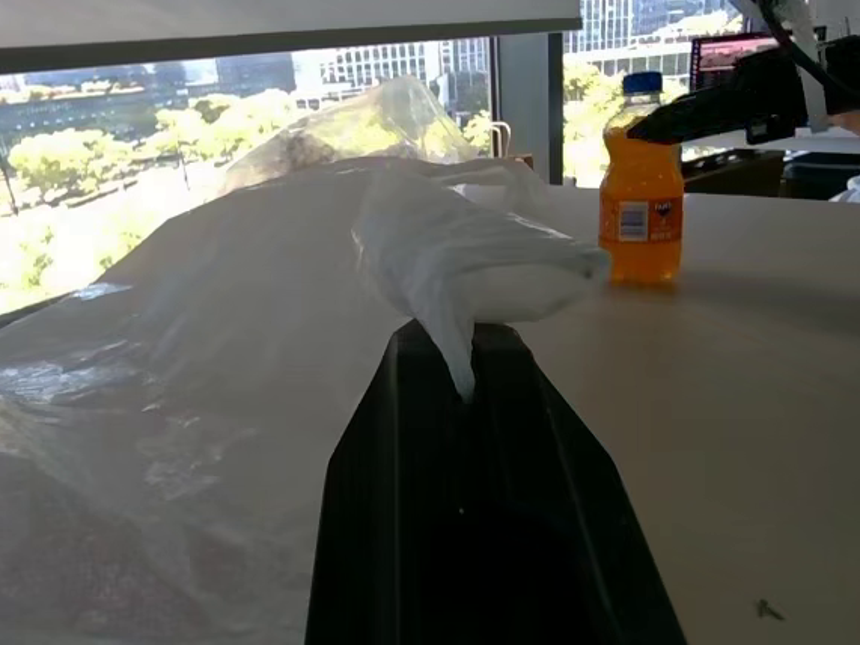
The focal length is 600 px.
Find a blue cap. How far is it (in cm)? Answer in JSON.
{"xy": [639, 83], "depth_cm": 42.3}
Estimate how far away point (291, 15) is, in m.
0.836
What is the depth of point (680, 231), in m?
0.447
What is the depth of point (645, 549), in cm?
6.0
